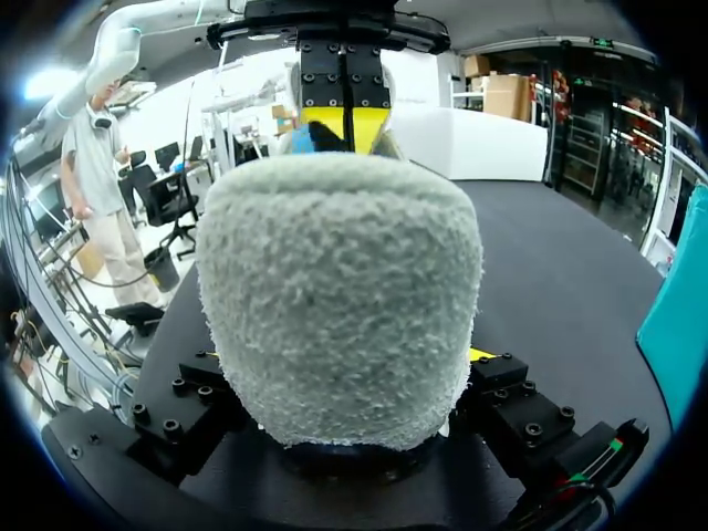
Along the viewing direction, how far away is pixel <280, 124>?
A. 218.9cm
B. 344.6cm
B
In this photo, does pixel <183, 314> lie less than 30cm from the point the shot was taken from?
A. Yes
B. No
A
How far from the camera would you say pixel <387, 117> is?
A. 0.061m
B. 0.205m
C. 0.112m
C
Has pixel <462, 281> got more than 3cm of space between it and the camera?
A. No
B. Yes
B
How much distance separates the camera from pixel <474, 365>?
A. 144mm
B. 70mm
B
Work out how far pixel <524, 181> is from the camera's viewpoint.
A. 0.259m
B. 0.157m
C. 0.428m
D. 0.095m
C
